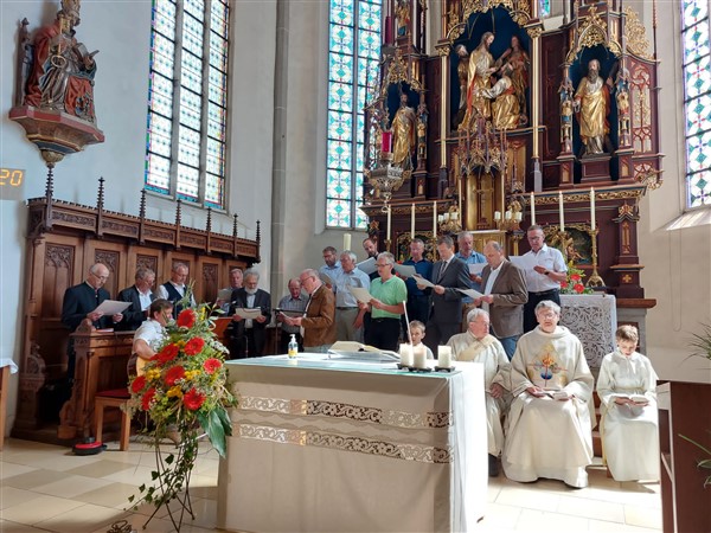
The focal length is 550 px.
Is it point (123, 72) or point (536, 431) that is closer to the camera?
point (536, 431)

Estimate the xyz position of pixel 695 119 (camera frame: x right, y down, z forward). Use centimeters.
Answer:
(626, -272, 1005)

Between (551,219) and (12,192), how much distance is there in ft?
23.6

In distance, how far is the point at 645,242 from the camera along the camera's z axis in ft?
33.9

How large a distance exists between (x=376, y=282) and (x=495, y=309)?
4.23ft

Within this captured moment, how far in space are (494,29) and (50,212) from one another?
25.8 feet

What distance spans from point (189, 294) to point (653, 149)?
8.10 metres

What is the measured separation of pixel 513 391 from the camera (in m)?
4.60

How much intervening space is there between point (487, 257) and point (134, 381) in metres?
3.51

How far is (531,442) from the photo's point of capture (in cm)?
439

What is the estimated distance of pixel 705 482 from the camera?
2311mm

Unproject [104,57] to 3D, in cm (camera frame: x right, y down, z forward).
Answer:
(-350, -292, 762)

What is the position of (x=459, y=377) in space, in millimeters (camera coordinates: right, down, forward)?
(561, 600, 2951)

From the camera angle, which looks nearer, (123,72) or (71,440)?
(71,440)

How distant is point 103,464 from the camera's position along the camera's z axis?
4.59 metres

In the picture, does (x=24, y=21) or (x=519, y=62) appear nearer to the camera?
(x=24, y=21)

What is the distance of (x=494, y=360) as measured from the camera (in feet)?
15.6

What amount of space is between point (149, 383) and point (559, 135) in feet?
26.1

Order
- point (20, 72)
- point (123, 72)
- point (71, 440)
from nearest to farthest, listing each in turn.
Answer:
point (71, 440) < point (20, 72) < point (123, 72)

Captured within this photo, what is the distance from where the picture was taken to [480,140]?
8602 millimetres

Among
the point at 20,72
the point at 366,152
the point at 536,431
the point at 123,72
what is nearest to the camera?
the point at 536,431

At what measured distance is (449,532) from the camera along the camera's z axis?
273 centimetres

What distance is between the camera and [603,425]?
4.56 m
